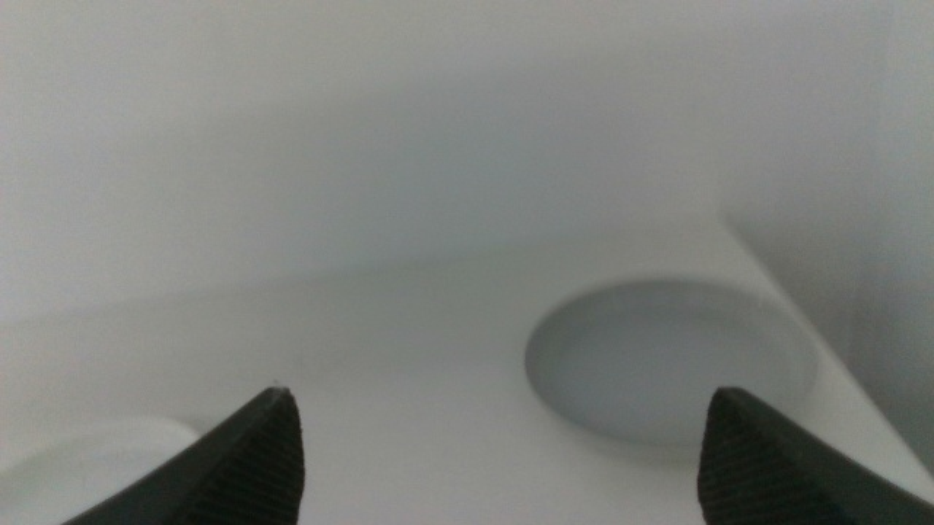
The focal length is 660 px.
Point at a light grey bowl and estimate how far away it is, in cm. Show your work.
Location: (664, 358)
Edges: (524, 361), (816, 361)
Size in pixels = 816 − 524 = 292 px
True size ≈ 17.8 cm
Distance = focal length × true size / size in pixels = 660 × 17.8 / 292 = 40.2 cm
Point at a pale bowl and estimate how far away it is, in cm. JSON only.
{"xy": [88, 446], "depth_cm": 45.9}
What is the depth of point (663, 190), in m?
0.623
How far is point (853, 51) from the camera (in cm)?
55.9
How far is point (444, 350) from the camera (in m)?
0.497
